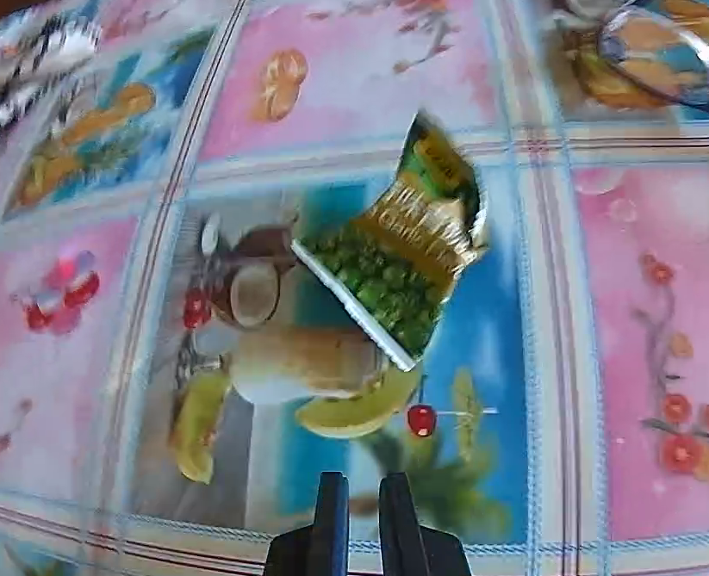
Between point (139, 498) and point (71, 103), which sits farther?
point (71, 103)

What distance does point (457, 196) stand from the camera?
15.0 centimetres

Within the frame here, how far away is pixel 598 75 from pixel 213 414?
0.648 feet

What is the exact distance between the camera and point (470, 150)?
7.39 inches

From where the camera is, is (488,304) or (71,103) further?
(71,103)

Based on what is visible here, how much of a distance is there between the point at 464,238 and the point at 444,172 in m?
0.021

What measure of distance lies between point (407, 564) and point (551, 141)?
6.23 inches

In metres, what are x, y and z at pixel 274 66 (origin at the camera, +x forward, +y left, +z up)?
(0.244, 0.039, 0.110)

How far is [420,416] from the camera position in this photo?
14.8 cm

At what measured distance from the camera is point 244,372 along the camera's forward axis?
0.554 ft

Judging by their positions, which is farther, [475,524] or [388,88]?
[388,88]

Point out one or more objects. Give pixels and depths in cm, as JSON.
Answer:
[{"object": "pea packet", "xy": [407, 247], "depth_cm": 14.8}]

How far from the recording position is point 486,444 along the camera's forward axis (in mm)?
139

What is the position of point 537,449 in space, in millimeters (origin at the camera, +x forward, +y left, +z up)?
(134, -51, -43)

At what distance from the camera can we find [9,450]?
18.3 cm

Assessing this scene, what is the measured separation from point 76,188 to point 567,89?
0.238 metres

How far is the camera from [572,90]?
19.0 centimetres

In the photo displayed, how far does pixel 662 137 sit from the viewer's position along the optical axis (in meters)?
0.168
